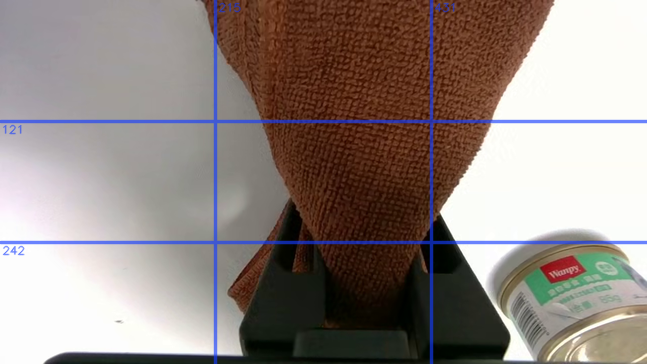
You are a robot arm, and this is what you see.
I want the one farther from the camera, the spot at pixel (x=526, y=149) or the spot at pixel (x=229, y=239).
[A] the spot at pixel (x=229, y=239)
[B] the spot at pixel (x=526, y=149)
[A]

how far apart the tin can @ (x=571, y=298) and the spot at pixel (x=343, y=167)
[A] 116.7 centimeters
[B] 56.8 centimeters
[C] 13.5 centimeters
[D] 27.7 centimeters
[C]

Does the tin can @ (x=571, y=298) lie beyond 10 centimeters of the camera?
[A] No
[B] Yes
[B]

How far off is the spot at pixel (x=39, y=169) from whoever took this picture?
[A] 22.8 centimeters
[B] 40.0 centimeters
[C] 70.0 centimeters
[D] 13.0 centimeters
[D]

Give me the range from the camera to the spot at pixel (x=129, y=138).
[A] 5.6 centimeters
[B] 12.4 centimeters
[B]

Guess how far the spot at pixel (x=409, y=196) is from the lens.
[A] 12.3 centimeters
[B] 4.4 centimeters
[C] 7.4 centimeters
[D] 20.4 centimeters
[C]

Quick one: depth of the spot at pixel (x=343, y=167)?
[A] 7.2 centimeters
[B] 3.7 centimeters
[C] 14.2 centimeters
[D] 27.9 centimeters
[A]

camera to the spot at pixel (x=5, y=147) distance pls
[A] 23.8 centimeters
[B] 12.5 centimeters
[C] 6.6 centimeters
[B]

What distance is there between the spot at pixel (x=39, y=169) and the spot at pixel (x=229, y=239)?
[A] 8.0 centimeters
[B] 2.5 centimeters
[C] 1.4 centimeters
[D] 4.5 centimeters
[A]

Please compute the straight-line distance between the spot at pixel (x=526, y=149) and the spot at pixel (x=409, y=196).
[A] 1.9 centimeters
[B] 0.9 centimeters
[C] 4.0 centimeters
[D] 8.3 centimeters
[D]

